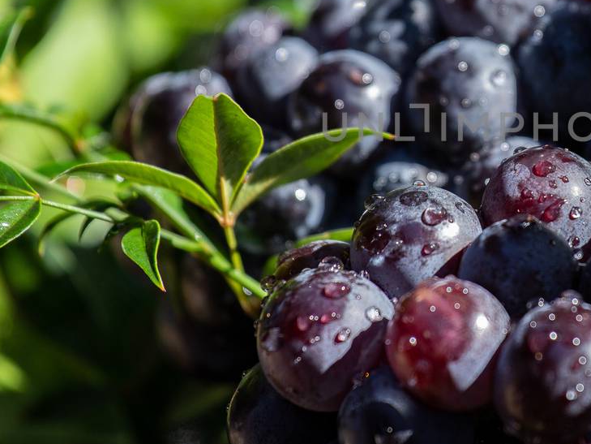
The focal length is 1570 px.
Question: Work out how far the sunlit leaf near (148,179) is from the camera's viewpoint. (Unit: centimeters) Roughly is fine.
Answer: Roughly 22 centimetres

